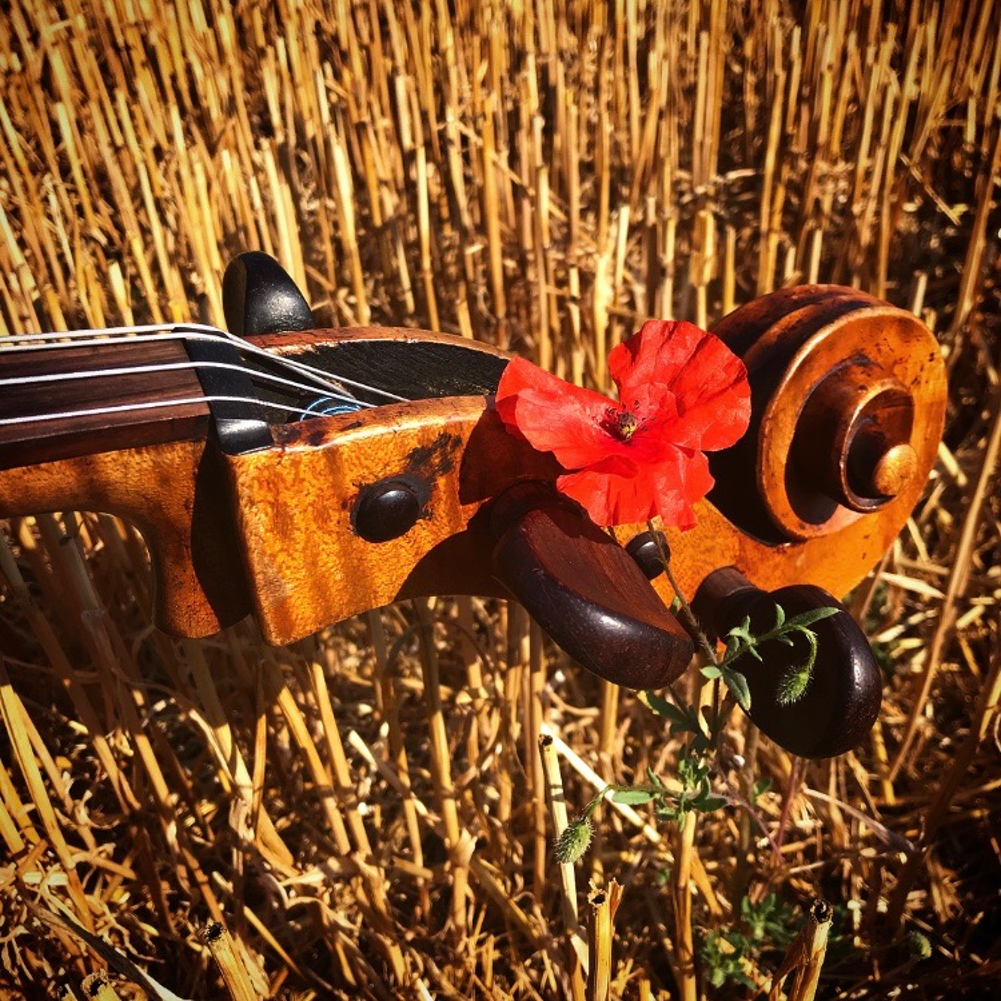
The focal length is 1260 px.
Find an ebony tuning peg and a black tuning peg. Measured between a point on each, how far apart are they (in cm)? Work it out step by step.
Ebony tuning peg: pixel (583, 589), depth ≈ 28.5 cm
Black tuning peg: pixel (262, 298), depth ≈ 34.0 cm
Difference in the image plane ≈ 11.2 cm
Depth difference = 34.0 - 28.5 = 5.5 cm
Total distance = √(difference in the image plane² + depth difference²) = √(11.2² + 5.5²) = 12.5 cm
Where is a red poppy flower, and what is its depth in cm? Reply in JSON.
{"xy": [635, 427], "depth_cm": 29.7}
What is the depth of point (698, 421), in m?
0.29
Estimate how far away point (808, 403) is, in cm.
33.5
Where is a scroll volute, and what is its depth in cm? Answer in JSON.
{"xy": [829, 414], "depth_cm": 33.2}
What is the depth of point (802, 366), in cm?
32.6
